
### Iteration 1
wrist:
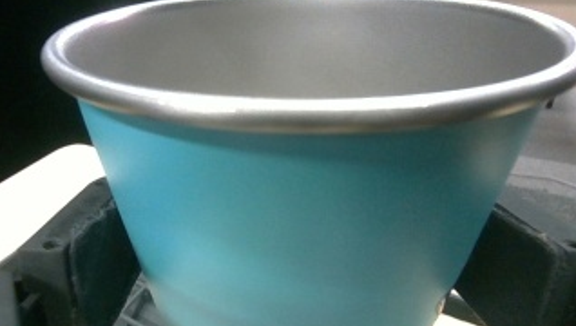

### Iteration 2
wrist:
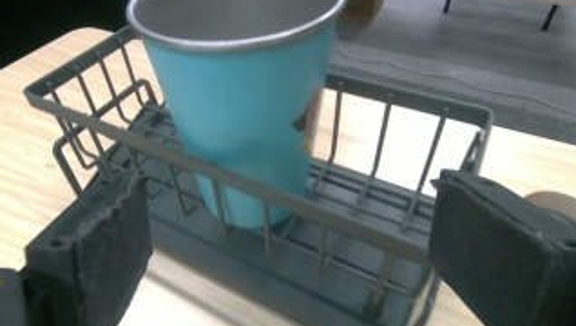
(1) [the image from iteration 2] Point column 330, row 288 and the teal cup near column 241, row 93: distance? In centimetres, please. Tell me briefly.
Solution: Just about 12.9 centimetres.
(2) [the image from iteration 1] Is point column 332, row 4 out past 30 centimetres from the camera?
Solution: no
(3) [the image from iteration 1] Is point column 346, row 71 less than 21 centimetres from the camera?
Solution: yes
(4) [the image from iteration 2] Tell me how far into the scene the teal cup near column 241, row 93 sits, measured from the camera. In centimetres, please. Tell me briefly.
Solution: Maybe 14.1 centimetres.
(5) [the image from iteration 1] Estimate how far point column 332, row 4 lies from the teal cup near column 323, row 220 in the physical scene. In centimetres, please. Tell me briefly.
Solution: Roughly 8.1 centimetres.
